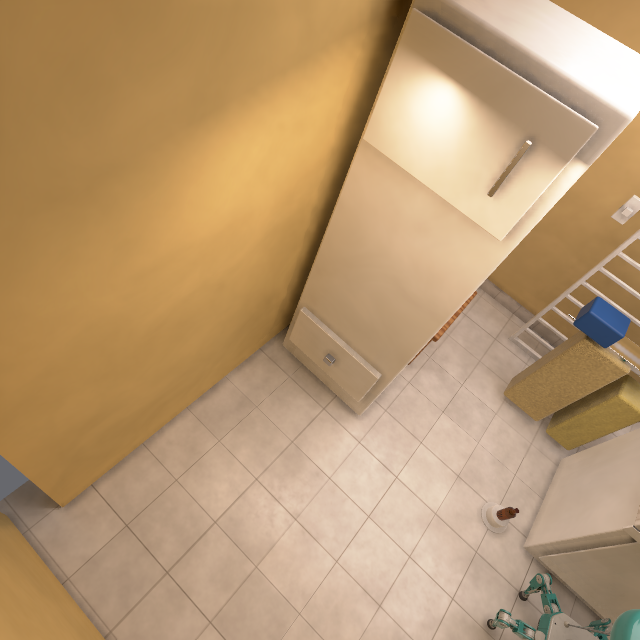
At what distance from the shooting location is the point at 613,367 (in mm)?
2441

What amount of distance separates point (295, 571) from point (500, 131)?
216.3cm

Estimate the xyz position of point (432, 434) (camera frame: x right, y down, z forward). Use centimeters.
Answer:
(74.2, 75.5, 282.9)

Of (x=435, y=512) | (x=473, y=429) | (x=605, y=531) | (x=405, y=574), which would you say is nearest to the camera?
(x=605, y=531)

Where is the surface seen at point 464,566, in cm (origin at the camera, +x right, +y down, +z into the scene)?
(81.6, 139.2, 242.3)

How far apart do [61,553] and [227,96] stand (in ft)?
6.93

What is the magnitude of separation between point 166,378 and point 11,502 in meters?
0.97

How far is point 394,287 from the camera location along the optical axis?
1935mm

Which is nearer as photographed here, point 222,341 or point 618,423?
point 222,341

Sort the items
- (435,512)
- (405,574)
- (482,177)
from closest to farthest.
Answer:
(482,177)
(405,574)
(435,512)

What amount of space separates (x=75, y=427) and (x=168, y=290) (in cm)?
67.1

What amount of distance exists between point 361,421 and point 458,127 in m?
1.89

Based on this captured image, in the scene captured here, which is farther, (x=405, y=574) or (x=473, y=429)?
(x=473, y=429)

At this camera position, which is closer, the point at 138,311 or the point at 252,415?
the point at 138,311

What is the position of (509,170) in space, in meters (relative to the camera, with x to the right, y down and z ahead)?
(0.565, -0.446, 1.280)

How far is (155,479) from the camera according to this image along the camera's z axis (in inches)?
88.84

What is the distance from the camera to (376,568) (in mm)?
2299

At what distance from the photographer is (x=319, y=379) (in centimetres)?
283.4

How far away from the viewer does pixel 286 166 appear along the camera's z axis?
152.0cm

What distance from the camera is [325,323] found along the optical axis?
7.982ft

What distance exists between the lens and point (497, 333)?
3.49 m

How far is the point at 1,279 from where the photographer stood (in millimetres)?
924

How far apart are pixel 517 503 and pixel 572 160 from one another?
226.7 cm
